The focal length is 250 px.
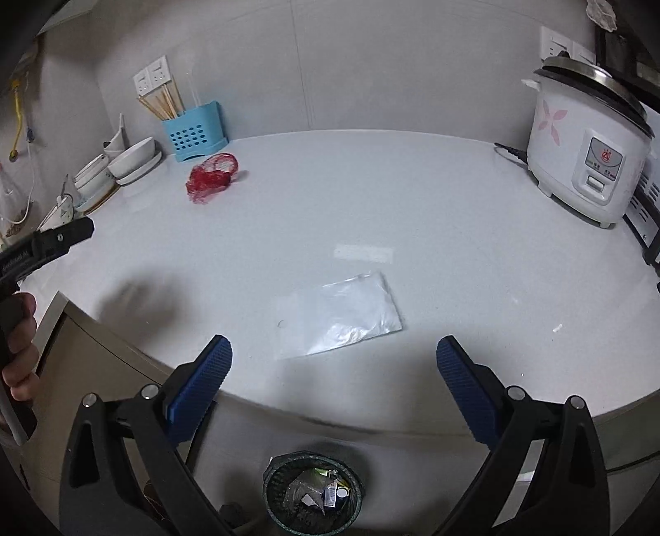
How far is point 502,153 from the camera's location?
40.6cm

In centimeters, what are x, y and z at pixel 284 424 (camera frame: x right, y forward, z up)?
(-4.0, 16.9, -12.1)

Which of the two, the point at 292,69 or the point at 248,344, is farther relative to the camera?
the point at 292,69

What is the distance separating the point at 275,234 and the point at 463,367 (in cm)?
24.3

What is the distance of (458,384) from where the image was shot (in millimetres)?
85

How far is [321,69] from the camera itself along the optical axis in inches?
16.25

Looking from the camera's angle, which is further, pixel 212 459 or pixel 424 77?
pixel 212 459

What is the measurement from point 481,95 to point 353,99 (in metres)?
0.276

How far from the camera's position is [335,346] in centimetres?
18.3

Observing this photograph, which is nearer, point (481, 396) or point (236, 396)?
point (481, 396)

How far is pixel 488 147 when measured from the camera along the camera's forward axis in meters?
0.425

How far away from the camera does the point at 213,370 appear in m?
0.089

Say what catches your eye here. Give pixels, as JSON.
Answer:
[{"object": "dark mesh wastebasket", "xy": [314, 493]}, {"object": "flat clear plastic bag", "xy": [342, 316]}]

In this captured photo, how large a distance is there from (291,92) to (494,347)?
0.593 metres

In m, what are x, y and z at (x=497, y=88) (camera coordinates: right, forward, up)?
(0.329, 0.343, 0.370)

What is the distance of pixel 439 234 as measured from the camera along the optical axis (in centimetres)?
25.6

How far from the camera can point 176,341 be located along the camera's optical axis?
0.197 meters

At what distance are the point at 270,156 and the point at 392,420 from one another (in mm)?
475
